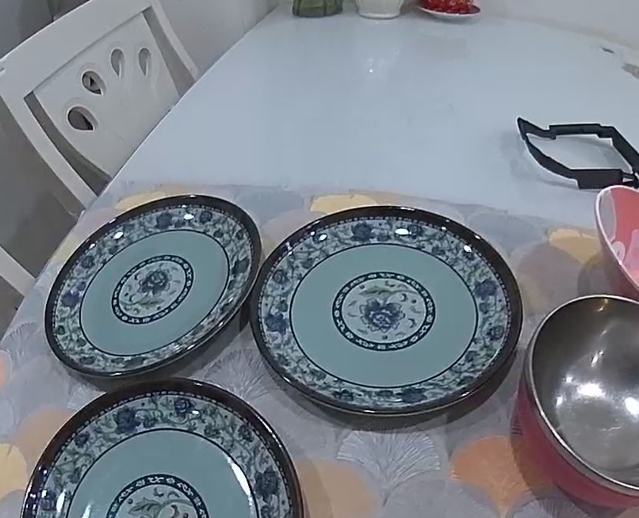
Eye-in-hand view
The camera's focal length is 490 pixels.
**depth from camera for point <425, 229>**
34 cm

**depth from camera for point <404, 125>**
51 cm

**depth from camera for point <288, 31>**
78 cm

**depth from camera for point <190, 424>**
25 cm

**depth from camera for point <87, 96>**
55 cm

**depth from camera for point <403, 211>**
34 cm

